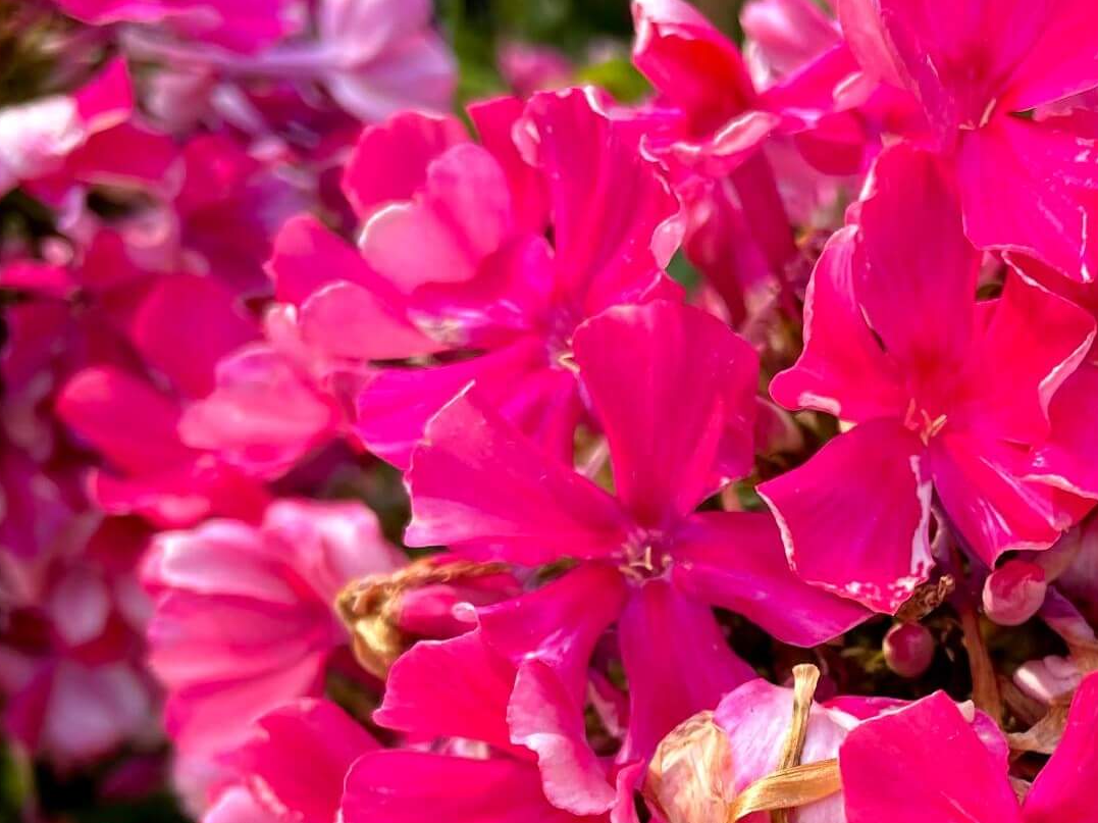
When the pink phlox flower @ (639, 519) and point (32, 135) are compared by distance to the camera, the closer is the pink phlox flower @ (639, 519).
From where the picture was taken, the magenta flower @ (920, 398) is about 16.0 cm away.
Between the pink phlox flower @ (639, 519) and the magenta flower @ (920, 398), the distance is 2.0 cm.
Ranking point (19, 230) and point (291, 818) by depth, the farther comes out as point (19, 230).
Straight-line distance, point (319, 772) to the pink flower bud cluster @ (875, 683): 3.8 cm.
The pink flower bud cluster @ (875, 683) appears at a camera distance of 17.3 cm.
